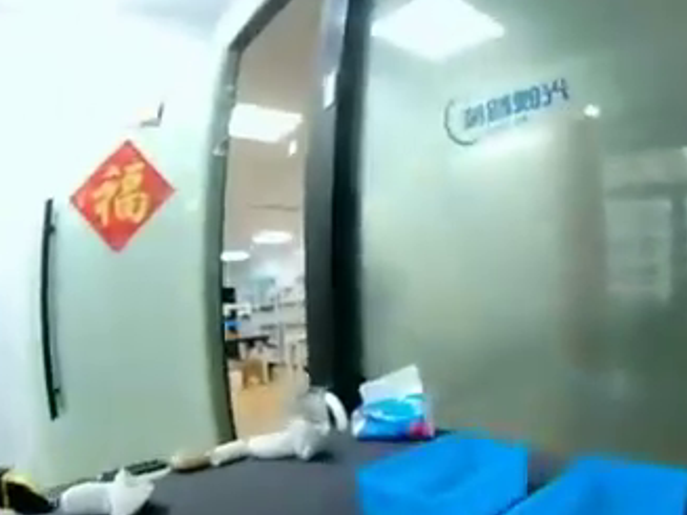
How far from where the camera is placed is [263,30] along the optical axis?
5.793ft

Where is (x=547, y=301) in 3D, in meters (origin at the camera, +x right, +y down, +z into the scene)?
(0.278, 0.055, 0.565)

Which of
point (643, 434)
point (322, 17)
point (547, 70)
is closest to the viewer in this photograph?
point (643, 434)

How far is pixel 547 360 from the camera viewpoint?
0.556 metres

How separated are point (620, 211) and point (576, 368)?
221 mm

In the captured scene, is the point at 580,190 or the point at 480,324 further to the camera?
the point at 480,324

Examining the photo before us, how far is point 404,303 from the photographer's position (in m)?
0.819

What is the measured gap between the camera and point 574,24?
0.551m

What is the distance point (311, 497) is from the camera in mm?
467

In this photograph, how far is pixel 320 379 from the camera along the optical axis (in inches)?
37.34

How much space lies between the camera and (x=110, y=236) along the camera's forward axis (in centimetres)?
159.4

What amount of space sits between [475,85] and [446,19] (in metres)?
0.199

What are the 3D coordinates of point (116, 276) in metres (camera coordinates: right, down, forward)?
(-0.896, 0.014, 1.589)

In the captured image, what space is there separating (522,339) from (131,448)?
1.553 metres

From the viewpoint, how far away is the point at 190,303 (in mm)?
1707

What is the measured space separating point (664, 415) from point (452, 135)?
1.825 feet

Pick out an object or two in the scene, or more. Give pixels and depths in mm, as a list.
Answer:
- red paper decoration (118, 196): 1624 mm

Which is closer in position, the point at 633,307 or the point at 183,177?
the point at 633,307
